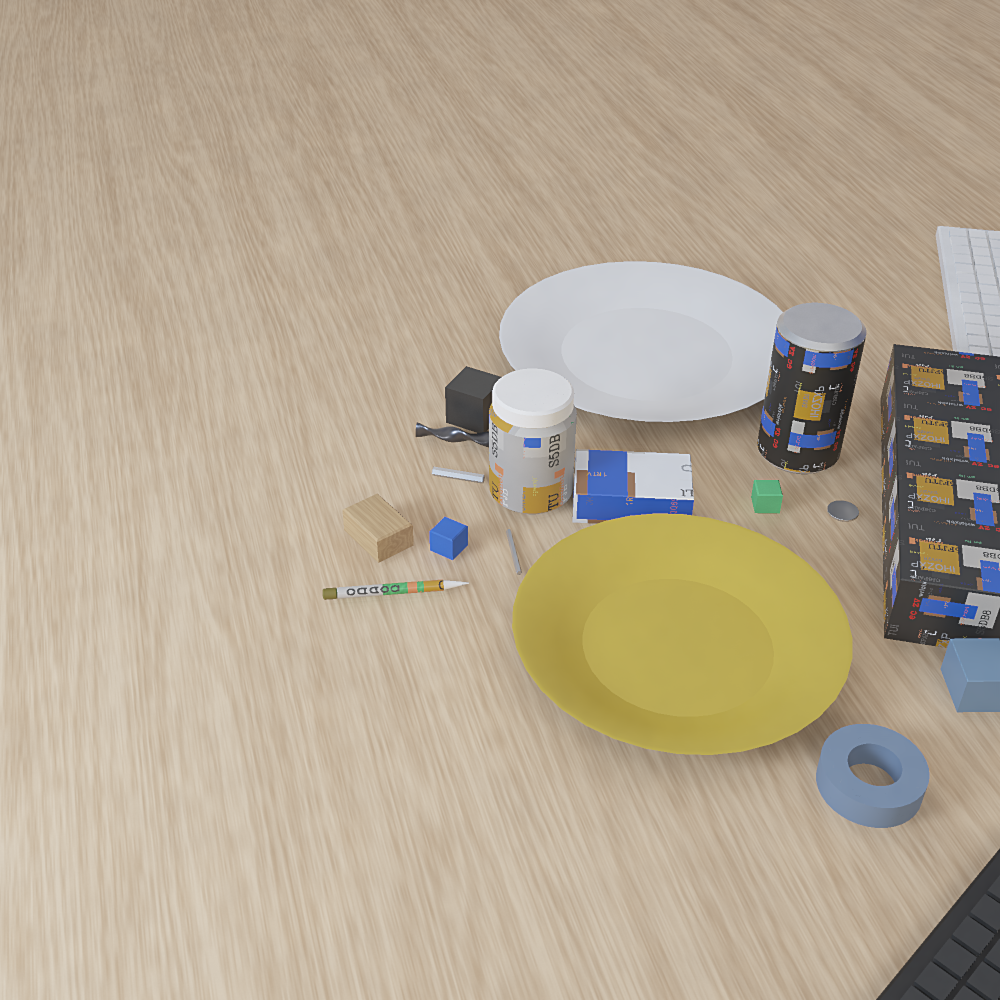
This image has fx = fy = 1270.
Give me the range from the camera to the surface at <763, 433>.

100.7 centimetres

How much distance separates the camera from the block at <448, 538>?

91.4 centimetres

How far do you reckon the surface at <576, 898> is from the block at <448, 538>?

29.4 centimetres

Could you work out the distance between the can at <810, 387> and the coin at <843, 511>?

9.9 centimetres

